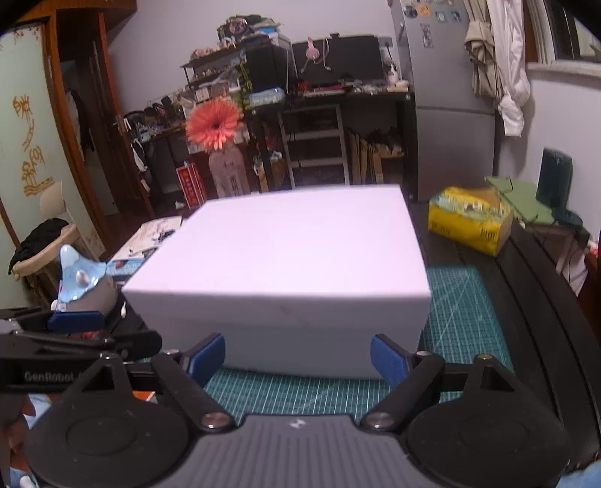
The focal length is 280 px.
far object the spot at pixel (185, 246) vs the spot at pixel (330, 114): The spot at pixel (330, 114)
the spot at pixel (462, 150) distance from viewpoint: 1.31 m
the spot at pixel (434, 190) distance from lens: 1.53 m
